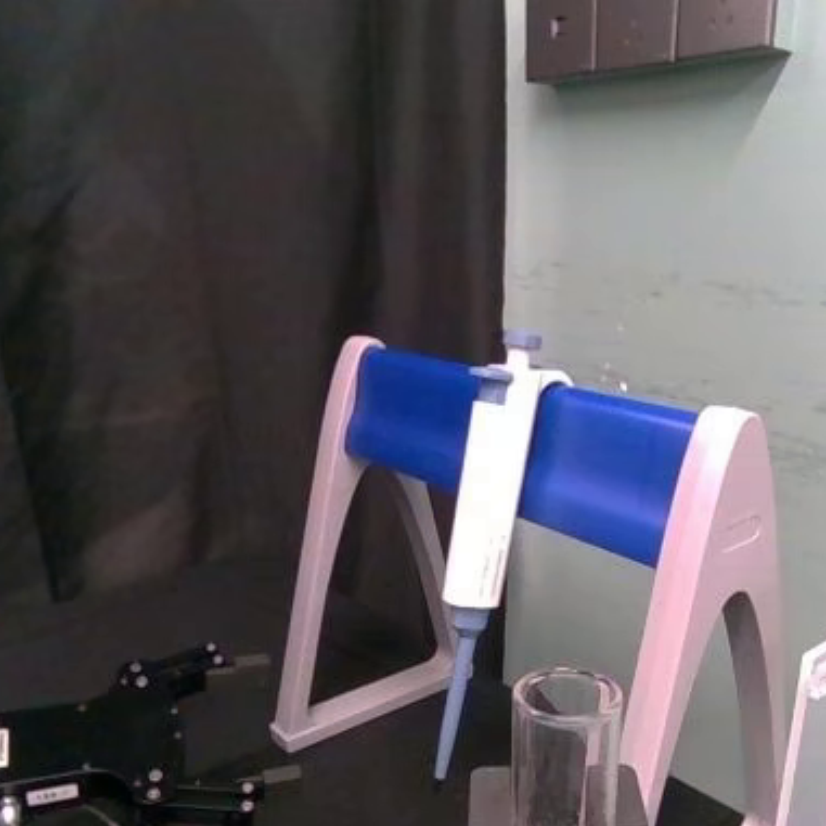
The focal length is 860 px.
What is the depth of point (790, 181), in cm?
70.9
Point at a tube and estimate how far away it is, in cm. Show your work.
Pixel: (564, 772)
Edge pixels: (515, 817), (614, 822)
Apparent size = sqrt((614 - 515)**2 + (822 - 817)**2) = 99 px
Physical size ~ 1.6 cm
Distance = focal length * physical size / apparent size = 860 * 1.6 / 99 = 13.9 cm
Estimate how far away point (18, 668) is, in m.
0.702
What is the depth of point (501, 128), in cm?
86.7
